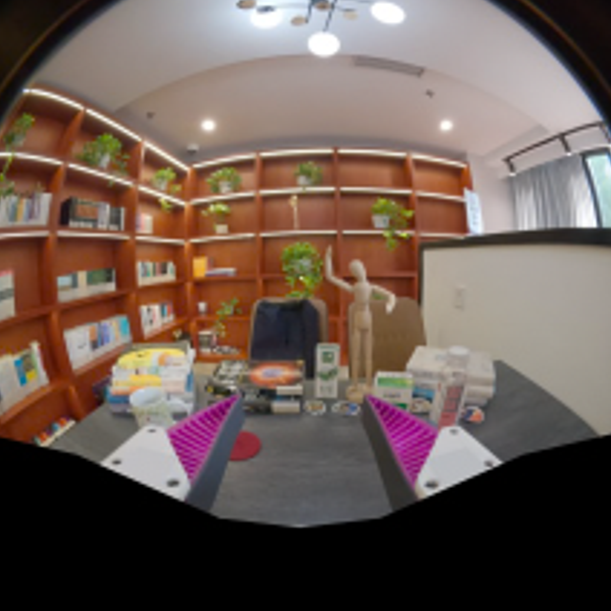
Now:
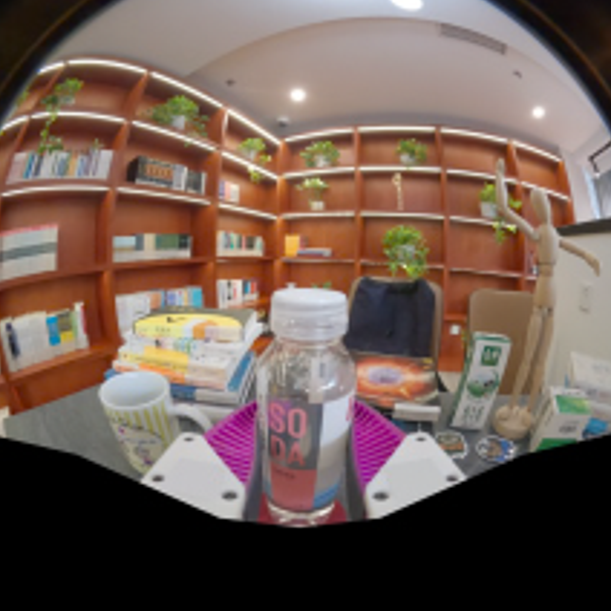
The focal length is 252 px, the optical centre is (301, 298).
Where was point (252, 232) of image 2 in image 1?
[164, 258]
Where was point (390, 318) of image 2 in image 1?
[285, 331]
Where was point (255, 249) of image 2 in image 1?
[167, 274]
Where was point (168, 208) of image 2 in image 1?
[94, 244]
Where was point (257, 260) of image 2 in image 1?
[171, 285]
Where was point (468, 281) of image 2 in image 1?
hidden
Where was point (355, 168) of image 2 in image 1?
[256, 192]
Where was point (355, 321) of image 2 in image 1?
[258, 336]
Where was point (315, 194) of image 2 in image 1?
[219, 218]
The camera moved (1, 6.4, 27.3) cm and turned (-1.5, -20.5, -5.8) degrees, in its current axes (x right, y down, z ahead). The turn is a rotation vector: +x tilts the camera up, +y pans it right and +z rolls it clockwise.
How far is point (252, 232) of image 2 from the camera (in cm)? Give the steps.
Same point in image 1: (164, 258)
Lens distortion: too large to triangulate
Depth by eye ≈ 241.8 cm
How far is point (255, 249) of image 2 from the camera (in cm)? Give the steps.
Same point in image 1: (167, 274)
Lens distortion: too large to triangulate
Depth by eye ≈ 236.9 cm
